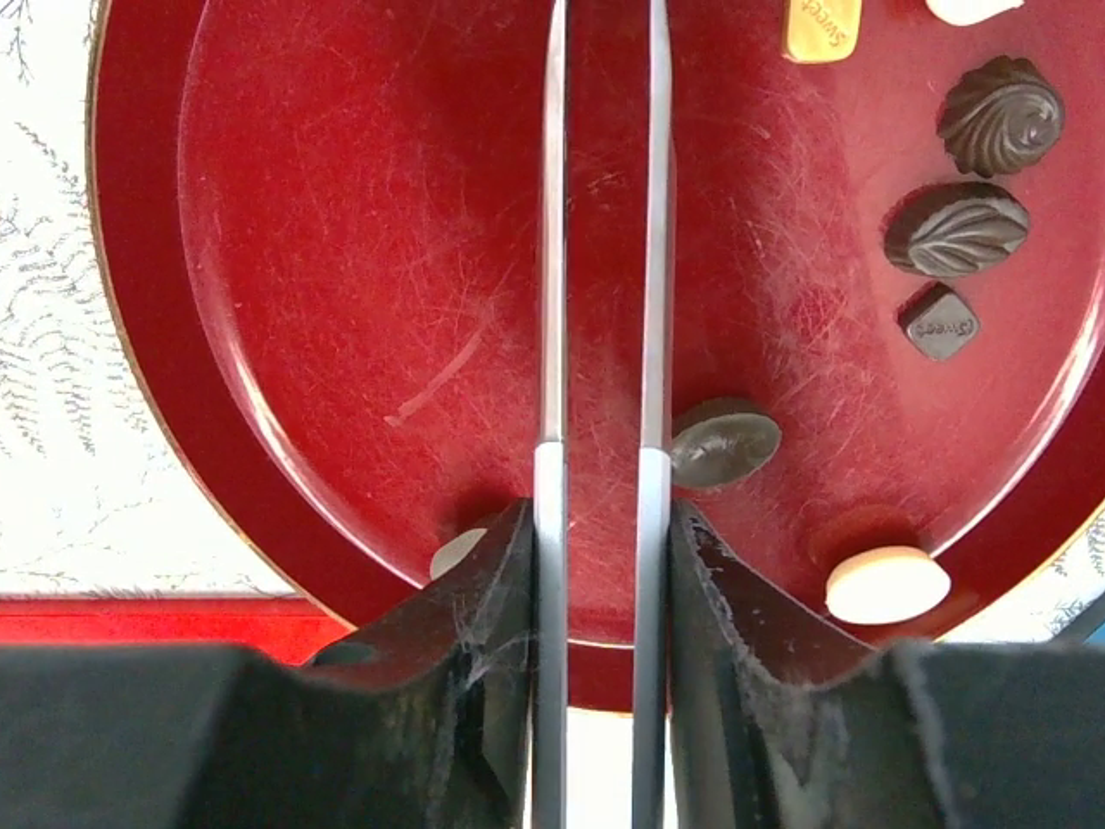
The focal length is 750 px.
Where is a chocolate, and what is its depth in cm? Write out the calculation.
Position in the image: (1003, 120)
Edges: (974, 69), (1026, 166)
Size in pixels = √((1026 − 974)² + (166 − 69)²) = 110 px
Real size ≈ 2.9 cm
Depth = focal length × real size / size in pixels = 750 × 2.9 / 110 = 19.8 cm
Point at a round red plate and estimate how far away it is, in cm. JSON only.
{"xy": [316, 125], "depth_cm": 20.7}
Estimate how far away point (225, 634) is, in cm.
28.8
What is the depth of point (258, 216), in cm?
21.8
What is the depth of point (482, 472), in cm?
25.4
